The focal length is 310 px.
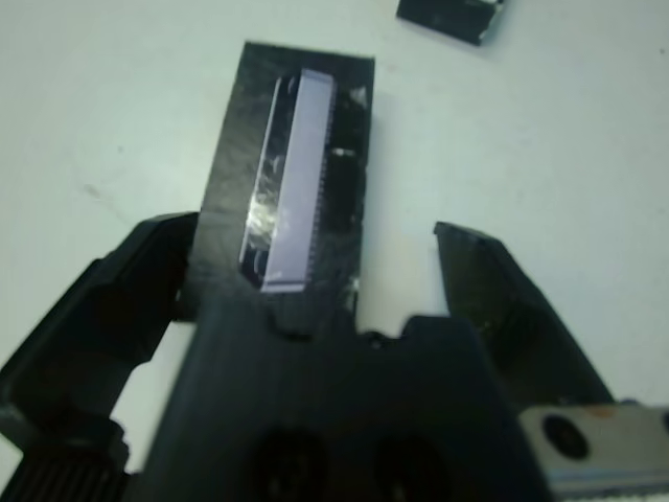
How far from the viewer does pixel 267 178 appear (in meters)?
0.100

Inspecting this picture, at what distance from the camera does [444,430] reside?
4.2cm

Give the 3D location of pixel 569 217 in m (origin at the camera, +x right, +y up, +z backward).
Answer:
(0.120, 0.017, -0.146)

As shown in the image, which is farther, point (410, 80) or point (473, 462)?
point (410, 80)

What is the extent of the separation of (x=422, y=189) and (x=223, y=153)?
3.65 inches

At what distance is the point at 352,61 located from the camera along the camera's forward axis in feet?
0.376

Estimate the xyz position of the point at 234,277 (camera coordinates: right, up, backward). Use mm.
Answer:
(-25, -7, -90)

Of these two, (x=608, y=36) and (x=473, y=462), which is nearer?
(x=473, y=462)

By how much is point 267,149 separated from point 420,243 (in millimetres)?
79

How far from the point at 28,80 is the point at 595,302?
307mm

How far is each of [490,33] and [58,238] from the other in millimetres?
252

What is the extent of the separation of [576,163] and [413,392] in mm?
174

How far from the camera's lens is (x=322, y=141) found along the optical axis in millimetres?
104

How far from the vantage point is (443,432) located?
0.042 metres

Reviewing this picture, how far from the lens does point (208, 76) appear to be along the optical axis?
169 mm

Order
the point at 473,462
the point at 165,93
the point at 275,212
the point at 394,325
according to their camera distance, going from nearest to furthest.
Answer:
the point at 473,462, the point at 275,212, the point at 394,325, the point at 165,93

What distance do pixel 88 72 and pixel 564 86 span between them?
266mm

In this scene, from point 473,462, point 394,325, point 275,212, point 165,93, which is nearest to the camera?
point 473,462

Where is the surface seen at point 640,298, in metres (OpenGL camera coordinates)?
(0.147, -0.021, -0.137)

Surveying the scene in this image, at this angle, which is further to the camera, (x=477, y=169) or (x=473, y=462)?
(x=477, y=169)

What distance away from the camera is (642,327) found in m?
0.133

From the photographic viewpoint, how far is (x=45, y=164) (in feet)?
0.481

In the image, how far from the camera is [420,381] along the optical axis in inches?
1.91
